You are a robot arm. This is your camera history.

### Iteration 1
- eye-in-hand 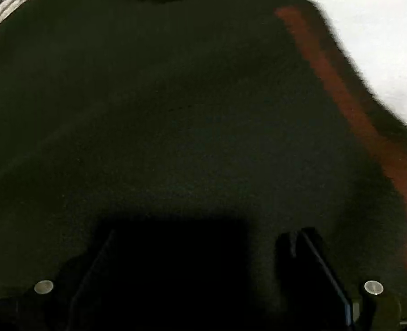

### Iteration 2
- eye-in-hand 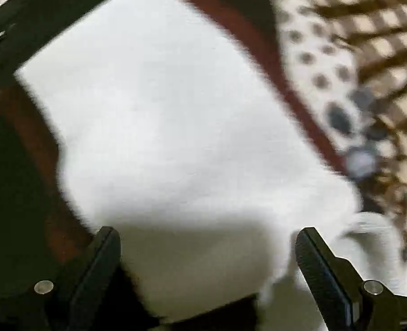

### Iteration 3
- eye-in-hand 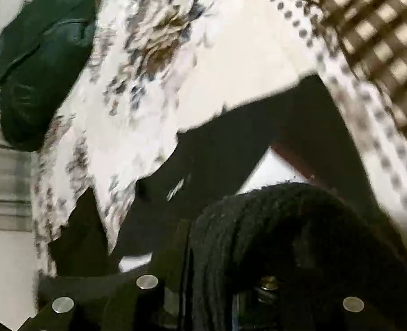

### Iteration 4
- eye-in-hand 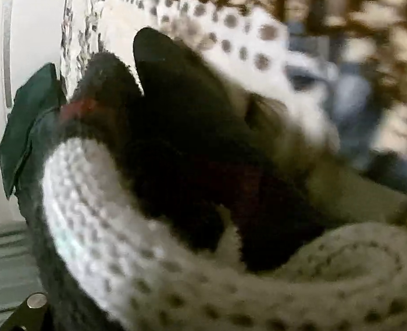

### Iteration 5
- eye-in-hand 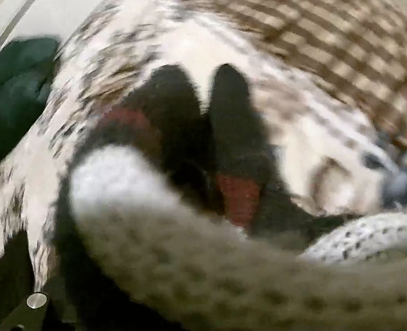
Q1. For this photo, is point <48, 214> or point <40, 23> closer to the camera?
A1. The nearer one is point <48, 214>.

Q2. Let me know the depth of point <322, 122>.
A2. I'd estimate 237mm.

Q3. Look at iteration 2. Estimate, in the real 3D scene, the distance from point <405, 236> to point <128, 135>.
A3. About 201mm.

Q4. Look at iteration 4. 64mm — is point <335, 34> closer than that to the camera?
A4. nope

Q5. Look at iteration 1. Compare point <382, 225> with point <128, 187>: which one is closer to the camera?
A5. Point <382, 225> is nearer.

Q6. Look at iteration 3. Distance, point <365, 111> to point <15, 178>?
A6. They're about 1987mm apart.

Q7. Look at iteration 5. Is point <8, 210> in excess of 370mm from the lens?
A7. yep

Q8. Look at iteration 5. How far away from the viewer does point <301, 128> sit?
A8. Roughly 248mm from the viewpoint.

